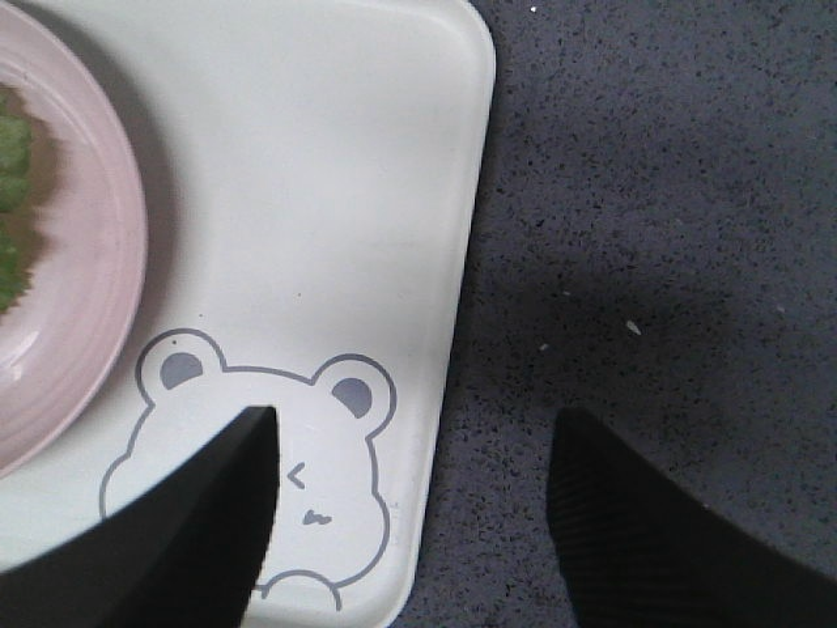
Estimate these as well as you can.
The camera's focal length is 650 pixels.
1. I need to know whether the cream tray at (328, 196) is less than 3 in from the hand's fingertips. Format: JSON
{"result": false}
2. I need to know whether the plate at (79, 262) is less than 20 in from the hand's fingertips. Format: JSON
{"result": true}
